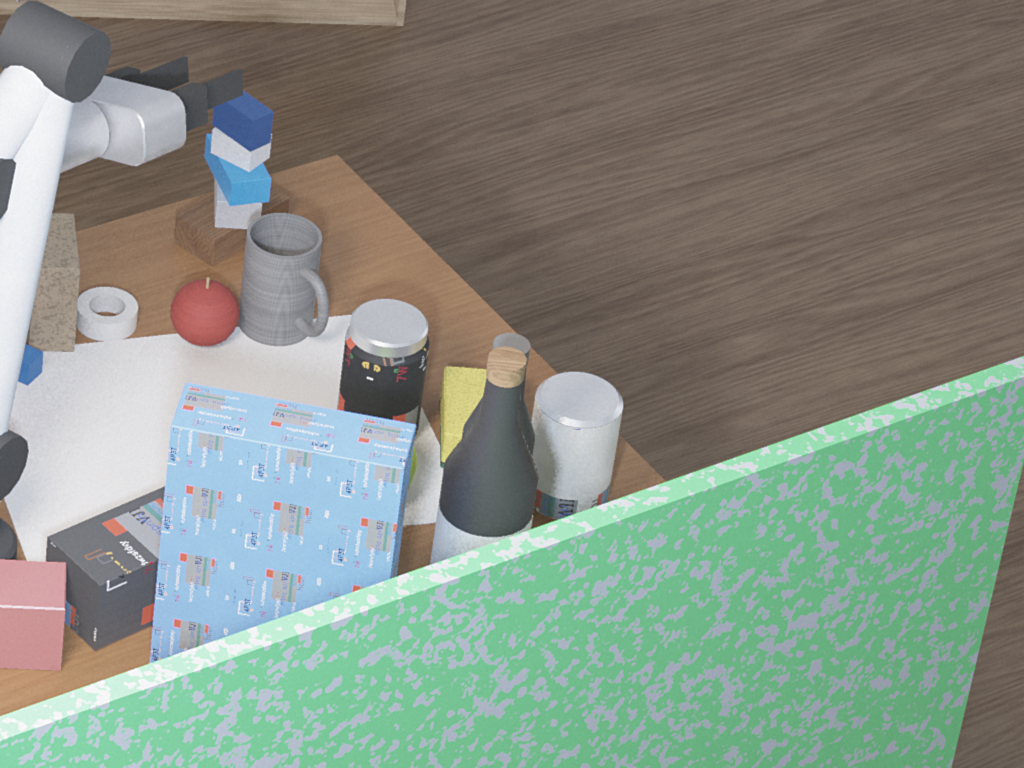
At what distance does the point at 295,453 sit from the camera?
11.514 feet

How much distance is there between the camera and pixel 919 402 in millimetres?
3446

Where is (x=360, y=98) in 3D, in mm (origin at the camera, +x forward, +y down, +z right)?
(5430, -337, -179)

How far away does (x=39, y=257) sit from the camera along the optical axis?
3.609 meters

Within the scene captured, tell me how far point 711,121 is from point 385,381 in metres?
1.639

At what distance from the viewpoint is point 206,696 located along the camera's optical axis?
314.2 centimetres

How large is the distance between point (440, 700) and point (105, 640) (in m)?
0.502

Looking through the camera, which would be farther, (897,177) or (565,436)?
(897,177)

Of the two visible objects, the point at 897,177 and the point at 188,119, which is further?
the point at 897,177

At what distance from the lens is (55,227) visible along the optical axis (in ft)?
13.131

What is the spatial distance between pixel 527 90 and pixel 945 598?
1.979 meters

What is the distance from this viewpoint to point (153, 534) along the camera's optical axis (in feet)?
12.229

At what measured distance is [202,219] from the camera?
13.585 ft

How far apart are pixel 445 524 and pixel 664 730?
290 mm

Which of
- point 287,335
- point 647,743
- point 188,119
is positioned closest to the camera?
point 647,743

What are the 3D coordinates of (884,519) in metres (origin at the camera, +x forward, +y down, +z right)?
(3.489, 0.103, 0.282)

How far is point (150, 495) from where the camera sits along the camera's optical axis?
148.24 inches
